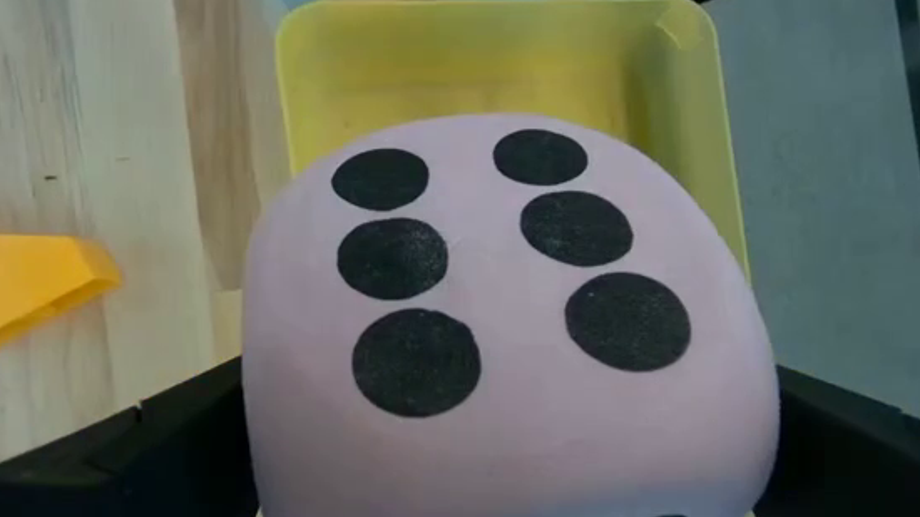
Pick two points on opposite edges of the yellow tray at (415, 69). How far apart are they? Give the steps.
True span ≈ 19.1 cm
Edges: (278, 36), (729, 142)
Apparent span = sqrt((729 - 278)^2 + (142 - 36)^2) = 463 px
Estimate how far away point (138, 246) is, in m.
0.243
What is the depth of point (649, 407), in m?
0.068
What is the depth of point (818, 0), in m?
1.381
